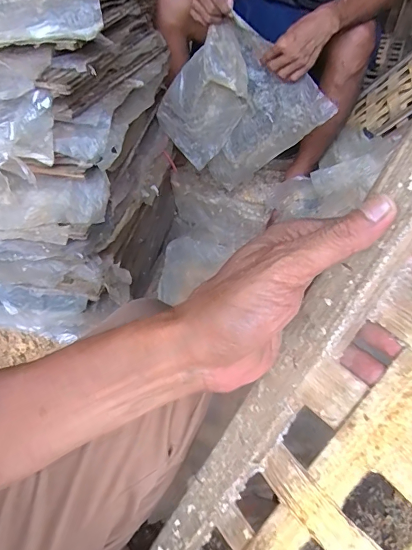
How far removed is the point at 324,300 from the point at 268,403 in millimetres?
83

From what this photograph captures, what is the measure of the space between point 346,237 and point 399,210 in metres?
0.031

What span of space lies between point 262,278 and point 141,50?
716mm

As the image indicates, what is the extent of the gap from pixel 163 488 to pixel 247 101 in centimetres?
78.8

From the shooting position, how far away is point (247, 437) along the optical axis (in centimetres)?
28.8

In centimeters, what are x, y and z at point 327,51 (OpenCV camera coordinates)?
(25.8, -47.3, 86.3)

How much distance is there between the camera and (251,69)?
0.863 metres

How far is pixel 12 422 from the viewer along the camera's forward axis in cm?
26.8

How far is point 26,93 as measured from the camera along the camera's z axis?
19.21 inches

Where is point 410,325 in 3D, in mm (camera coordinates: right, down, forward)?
(109, 27, 218)

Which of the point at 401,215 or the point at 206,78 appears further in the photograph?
the point at 206,78

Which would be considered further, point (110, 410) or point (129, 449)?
point (129, 449)

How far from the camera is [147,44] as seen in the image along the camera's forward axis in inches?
31.66

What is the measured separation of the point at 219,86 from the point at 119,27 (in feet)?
0.827

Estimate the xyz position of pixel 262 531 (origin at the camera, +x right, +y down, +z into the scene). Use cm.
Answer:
(3.9, 17.7, 28.2)

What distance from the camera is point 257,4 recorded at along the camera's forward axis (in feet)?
3.650

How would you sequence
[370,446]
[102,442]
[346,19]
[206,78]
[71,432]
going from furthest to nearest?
[206,78] → [346,19] → [102,442] → [71,432] → [370,446]

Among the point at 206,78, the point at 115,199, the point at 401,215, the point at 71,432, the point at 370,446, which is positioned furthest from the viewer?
the point at 206,78

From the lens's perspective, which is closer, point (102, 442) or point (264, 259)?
point (264, 259)

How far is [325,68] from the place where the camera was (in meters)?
0.883

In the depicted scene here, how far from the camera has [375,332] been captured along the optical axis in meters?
0.234

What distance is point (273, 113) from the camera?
35.10 inches

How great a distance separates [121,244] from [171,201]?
40.2 cm
